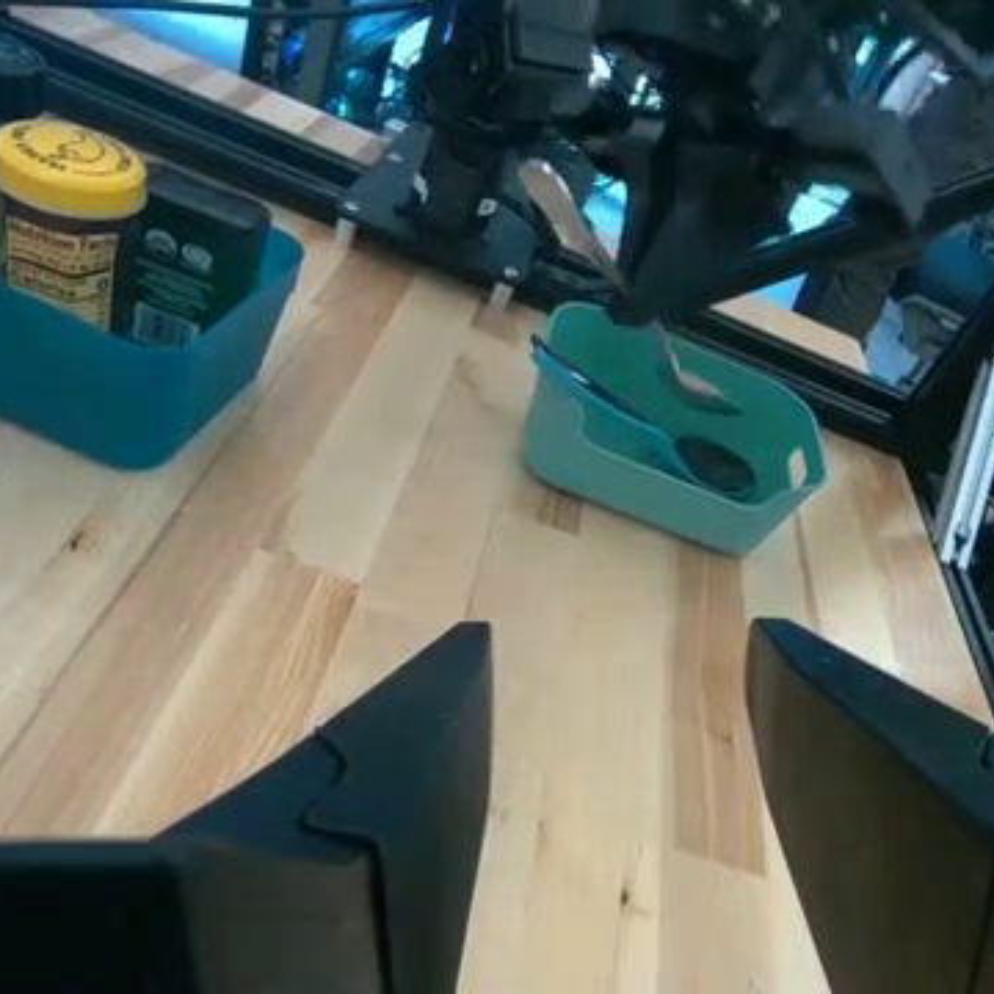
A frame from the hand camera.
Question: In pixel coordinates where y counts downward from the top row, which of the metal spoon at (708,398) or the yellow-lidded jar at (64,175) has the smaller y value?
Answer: The yellow-lidded jar

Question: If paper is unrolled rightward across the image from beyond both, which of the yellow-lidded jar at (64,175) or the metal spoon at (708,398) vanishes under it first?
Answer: The yellow-lidded jar

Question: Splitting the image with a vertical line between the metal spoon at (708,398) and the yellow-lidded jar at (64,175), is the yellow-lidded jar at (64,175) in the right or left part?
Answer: Left

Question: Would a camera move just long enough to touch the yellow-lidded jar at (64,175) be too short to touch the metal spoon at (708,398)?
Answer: Yes

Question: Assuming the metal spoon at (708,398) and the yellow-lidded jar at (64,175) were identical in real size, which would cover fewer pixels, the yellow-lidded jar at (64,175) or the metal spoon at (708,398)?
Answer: The metal spoon

